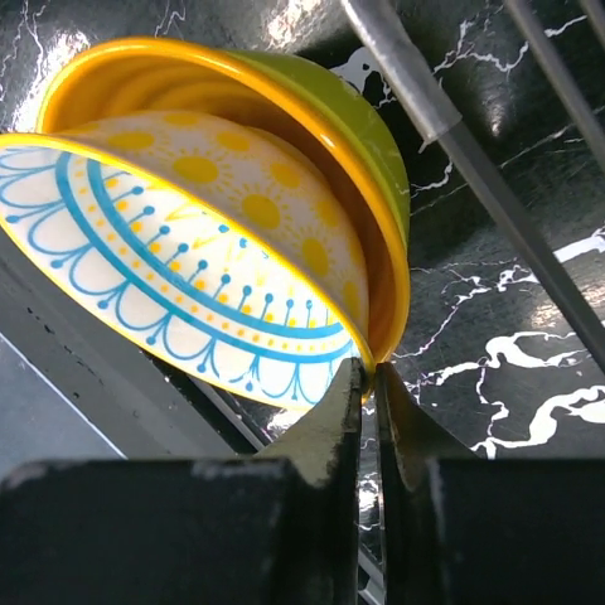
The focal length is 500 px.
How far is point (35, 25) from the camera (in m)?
0.221
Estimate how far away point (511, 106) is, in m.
0.170
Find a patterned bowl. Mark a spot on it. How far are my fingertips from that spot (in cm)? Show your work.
Where the fingertips would meet: pixel (369, 372), depth ≈ 14.9 cm
Patterned bowl: pixel (187, 226), depth ≈ 18.1 cm
Forward = object depth − fingertip depth = 18.1 − 14.9 = 3.2 cm
Right of the fingertips ≈ -6.7 cm
Down from the fingertips ≈ -4.9 cm
Distance = √(forward² + right² + down²) = √(3.2² + (-6.7)² + (-4.9)²) = 8.9 cm
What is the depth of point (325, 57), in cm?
18.3
